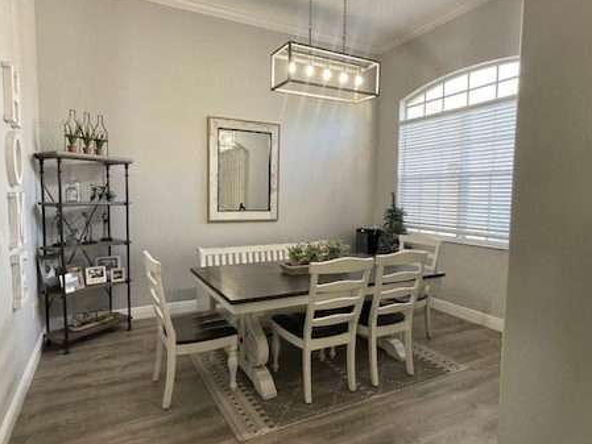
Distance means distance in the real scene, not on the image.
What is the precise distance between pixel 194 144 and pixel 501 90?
10.4 ft

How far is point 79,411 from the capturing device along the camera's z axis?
2176 mm

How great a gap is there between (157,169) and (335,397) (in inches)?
109

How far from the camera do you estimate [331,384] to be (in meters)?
2.69

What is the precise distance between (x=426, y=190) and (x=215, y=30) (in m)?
3.09

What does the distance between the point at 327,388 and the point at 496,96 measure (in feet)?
10.7

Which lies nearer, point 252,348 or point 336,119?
point 252,348

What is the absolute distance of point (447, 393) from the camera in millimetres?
2650

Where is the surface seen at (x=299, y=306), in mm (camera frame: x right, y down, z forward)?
(16, 628, 2730)

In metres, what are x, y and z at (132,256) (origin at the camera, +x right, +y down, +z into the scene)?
(-1.74, 0.37, 3.75)

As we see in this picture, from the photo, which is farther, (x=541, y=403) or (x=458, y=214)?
(x=458, y=214)

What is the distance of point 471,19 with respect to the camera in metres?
4.07

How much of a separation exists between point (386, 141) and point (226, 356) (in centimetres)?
360

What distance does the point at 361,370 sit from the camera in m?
2.92

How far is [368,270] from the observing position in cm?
245

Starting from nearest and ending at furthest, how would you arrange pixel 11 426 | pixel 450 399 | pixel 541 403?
pixel 541 403 < pixel 11 426 < pixel 450 399

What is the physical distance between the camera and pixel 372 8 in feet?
13.5

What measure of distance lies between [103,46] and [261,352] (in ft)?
10.6

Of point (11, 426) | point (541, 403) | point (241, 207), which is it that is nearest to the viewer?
point (541, 403)

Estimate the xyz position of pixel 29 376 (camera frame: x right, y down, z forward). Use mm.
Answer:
(-1920, 1110, 2475)

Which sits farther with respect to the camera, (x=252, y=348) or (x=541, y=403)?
(x=252, y=348)

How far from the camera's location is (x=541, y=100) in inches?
43.1

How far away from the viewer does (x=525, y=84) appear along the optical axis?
44.5 inches
